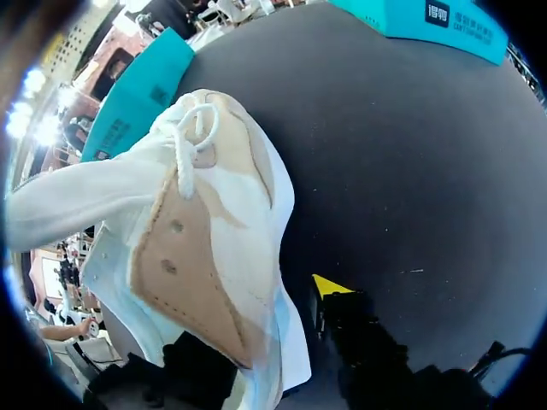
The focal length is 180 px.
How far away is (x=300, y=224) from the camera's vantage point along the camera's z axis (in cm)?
13.7

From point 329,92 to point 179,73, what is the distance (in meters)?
0.39

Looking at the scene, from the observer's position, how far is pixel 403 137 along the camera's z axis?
0.392 ft

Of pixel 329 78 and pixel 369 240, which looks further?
pixel 329 78

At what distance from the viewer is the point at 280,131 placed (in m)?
0.16

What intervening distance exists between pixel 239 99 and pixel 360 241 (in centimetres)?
20.9

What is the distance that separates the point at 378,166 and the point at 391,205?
0.104 feet

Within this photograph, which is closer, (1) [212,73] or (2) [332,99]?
(2) [332,99]

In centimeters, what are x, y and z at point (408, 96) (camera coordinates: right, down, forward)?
(12.4, -11.5, 12.2)

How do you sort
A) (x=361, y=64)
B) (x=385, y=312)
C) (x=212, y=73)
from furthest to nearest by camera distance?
(x=212, y=73)
(x=361, y=64)
(x=385, y=312)

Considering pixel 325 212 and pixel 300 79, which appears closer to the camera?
pixel 325 212

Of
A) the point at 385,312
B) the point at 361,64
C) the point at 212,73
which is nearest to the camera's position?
the point at 385,312

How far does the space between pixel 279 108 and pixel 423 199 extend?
15.9cm

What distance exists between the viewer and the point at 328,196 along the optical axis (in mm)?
134

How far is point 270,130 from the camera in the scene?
0.16 meters

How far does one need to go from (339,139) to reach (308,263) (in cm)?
10.3

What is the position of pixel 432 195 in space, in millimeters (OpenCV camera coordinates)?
(113, -12, 105)

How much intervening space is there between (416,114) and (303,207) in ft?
0.46

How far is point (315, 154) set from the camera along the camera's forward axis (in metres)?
0.14

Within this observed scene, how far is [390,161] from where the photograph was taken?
0.12m

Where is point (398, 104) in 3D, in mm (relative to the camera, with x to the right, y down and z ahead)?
(107, -101, 124)

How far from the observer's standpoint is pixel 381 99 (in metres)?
0.13

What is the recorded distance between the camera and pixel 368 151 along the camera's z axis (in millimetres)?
128
